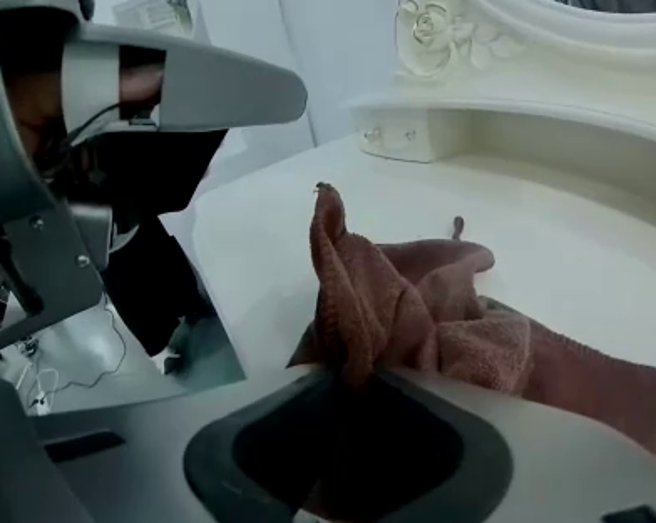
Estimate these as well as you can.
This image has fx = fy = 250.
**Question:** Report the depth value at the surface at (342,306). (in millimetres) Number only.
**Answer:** 102

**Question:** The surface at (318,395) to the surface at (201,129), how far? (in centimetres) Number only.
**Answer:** 10.3

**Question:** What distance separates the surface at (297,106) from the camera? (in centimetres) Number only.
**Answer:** 10.2

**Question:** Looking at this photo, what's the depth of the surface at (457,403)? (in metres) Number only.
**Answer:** 0.066

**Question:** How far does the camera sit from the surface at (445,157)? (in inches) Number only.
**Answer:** 12.8

